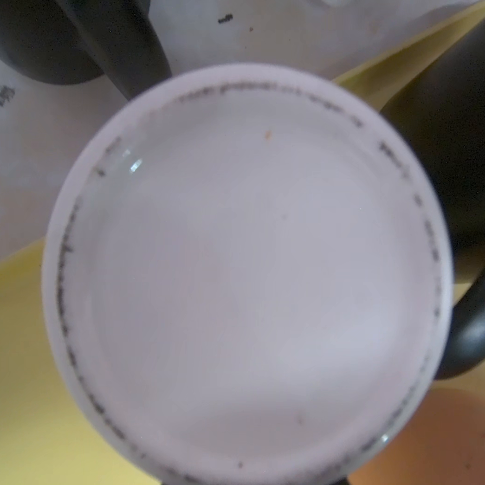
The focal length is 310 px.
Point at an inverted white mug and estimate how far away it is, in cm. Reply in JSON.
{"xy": [244, 280], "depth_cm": 6.2}
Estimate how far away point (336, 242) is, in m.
0.061
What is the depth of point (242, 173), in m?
0.061
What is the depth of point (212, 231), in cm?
6.2
